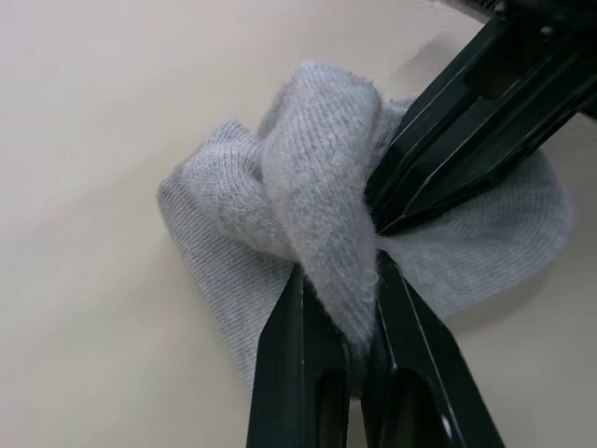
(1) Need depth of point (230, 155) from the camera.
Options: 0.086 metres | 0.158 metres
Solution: 0.086 metres
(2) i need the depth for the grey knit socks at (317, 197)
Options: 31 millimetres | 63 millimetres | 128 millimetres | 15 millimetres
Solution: 63 millimetres
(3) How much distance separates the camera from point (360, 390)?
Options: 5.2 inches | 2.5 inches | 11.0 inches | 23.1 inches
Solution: 2.5 inches
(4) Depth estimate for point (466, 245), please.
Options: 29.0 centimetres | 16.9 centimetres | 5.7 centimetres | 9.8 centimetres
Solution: 9.8 centimetres
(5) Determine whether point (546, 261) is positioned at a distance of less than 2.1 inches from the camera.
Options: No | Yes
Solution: No
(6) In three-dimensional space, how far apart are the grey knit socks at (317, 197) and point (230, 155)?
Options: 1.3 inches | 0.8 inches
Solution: 1.3 inches
